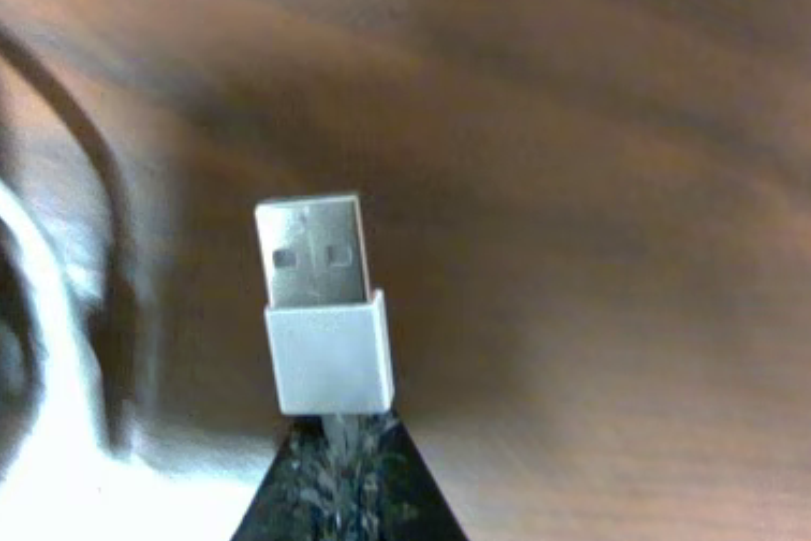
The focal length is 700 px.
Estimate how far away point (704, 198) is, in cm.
10.0
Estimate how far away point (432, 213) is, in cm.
9.8
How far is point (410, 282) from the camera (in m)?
0.100
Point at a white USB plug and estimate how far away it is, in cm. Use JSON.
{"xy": [325, 312], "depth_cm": 8.5}
